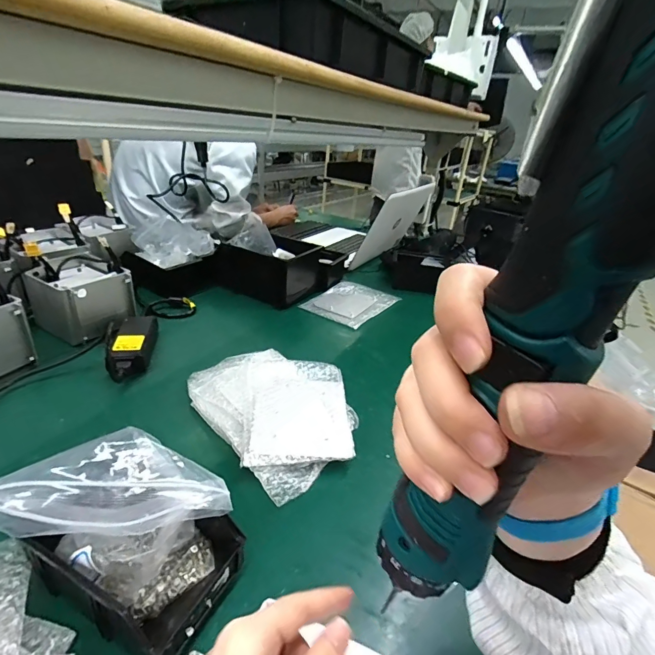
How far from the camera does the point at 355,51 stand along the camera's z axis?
2.217ft

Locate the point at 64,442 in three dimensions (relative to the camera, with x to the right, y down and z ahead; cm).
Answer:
(-32.9, 14.3, 48.0)

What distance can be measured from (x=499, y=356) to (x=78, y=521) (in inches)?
11.73

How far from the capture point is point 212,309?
0.833m

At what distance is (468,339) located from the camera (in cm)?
11.8

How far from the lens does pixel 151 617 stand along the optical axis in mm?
316

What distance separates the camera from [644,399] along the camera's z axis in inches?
46.36

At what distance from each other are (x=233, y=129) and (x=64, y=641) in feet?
1.717

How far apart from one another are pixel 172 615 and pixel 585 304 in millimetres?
383

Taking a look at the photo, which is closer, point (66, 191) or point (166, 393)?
point (166, 393)

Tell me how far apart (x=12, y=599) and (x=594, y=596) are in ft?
1.348

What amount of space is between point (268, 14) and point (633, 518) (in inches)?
37.17

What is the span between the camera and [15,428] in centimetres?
48.8

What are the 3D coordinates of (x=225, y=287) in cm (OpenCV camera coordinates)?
(-23.9, -9.4, 90.1)

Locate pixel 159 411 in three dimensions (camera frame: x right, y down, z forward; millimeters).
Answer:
(-240, 120, 548)

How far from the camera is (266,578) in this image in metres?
0.361

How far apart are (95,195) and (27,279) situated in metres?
0.907

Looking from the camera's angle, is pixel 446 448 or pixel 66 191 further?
pixel 66 191

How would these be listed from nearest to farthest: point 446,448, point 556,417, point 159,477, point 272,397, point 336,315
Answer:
1. point 556,417
2. point 446,448
3. point 159,477
4. point 272,397
5. point 336,315

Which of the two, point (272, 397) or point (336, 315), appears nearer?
point (272, 397)

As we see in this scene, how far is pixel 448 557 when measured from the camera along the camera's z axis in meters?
0.147

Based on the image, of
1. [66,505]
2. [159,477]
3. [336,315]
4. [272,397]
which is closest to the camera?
[66,505]

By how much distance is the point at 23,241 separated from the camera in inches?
32.23
